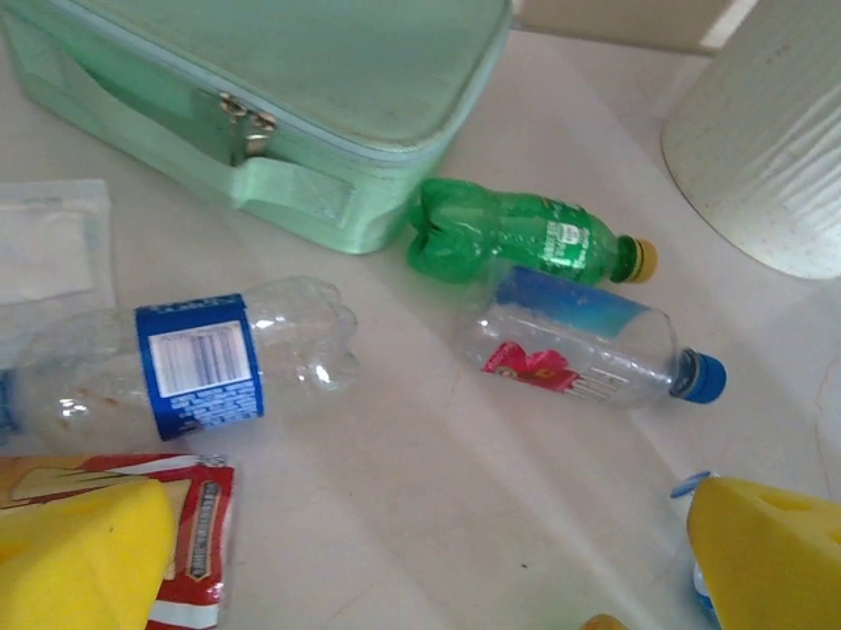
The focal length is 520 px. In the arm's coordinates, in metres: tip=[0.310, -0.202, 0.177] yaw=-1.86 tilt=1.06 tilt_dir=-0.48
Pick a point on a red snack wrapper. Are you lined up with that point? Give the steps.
Red snack wrapper: at (197, 533)
Where the gripper would land, going straight down: (308, 589)
Gap right in the picture ~ -0.046 m
Gap up in the picture ~ 0.010 m
Picture right, in the arm's axes = (cos(yaw), sin(yaw)) = (cos(-1.86), sin(-1.86)) = (-0.285, -0.958)
Picture up, in the arm's axes = (-sin(yaw), cos(yaw)) = (0.958, -0.285)
Move = gap right * picture right + gap up * picture up = -0.046 * (-0.285, -0.958) + 0.010 * (0.958, -0.285) = (0.023, 0.041) m
New position = tip + move = (0.310, -0.202) + (0.023, 0.041) = (0.333, -0.161) m
Length of the move = sqrt(0.023**2 + 0.041**2) = 0.047 m
Lined up (within 0.02 m)? 0.047 >= 0.02, so no
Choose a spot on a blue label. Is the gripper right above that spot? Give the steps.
Blue label: at (197, 368)
Where the gripper would land, going straight down: (308, 589)
Gap right in the picture ~ -0.058 m
Gap up in the picture ~ 0.069 m
Picture right, in the arm's axes = (cos(yaw), sin(yaw)) = (cos(-1.86), sin(-1.86)) = (-0.285, -0.958)
Picture up, in the arm's axes = (-sin(yaw), cos(yaw)) = (0.958, -0.285)
Move = gap right * picture right + gap up * picture up = -0.058 * (-0.285, -0.958) + 0.069 * (0.958, -0.285) = (0.083, 0.036) m
New position = tip + move = (0.310, -0.202) + (0.083, 0.036) = (0.393, -0.166) m
Length of the move = sqrt(0.083**2 + 0.036**2) = 0.090 m
Lined up (within 0.02 m)? 0.090 >= 0.02, so no
